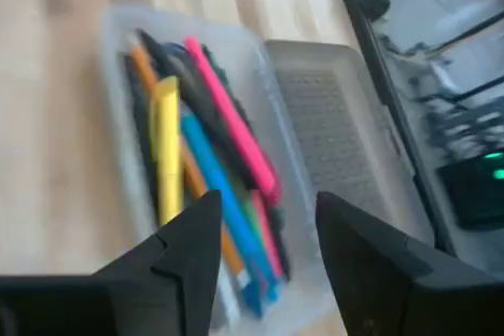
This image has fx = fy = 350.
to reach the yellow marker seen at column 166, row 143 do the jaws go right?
No
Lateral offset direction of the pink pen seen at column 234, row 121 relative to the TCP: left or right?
Left
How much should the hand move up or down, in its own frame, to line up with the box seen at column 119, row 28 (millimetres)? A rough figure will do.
45 millimeters up
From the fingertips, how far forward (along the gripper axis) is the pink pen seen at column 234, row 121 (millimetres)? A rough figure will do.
142 millimeters
